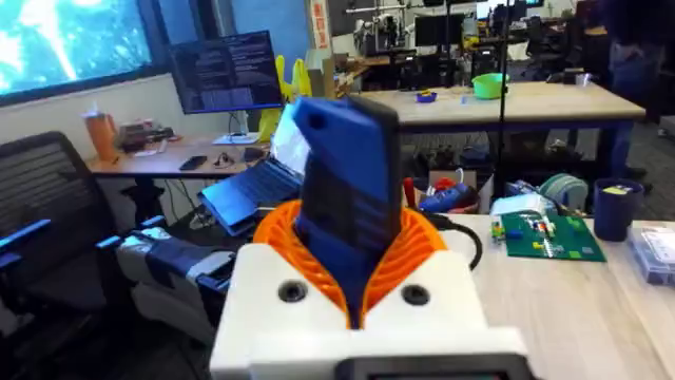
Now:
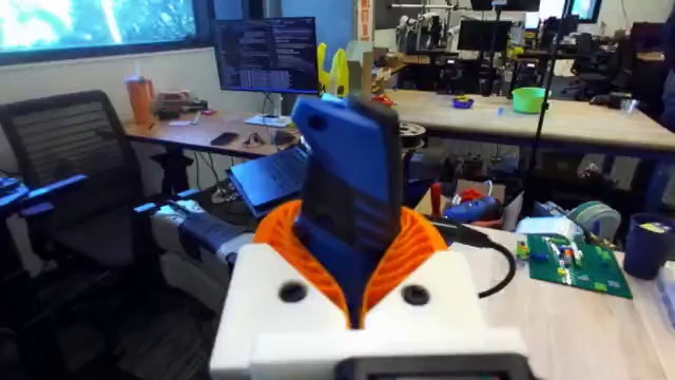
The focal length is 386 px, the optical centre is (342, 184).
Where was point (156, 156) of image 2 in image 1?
[125, 190]
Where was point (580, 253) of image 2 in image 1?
[552, 226]
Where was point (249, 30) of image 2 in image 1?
[205, 51]
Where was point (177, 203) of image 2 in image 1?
[142, 232]
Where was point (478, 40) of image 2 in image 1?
[433, 35]
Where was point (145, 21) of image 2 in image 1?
[99, 56]
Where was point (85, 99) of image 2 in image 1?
[42, 142]
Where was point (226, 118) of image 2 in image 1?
[193, 142]
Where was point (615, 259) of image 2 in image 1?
[586, 226]
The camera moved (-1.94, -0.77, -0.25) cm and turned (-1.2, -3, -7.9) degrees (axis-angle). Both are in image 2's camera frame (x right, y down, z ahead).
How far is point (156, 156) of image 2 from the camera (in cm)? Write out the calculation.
Match in image 1: (125, 190)
Lens distortion: small
Without the rotation = (125, 190) rotated by (1.2, 3, 7.9) degrees = (152, 154)
Disparity in x = 152 - 156 = -4 px, too small to triangulate
Depth by eye ≈ 197.9 cm
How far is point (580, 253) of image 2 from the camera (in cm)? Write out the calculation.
Match in image 1: (552, 226)
Lens distortion: small
Without the rotation = (552, 226) rotated by (1.2, 3, 7.9) degrees = (571, 250)
Disparity in x = 571 - 580 = -9 px, too small to triangulate
Depth by eye ≈ 75.2 cm
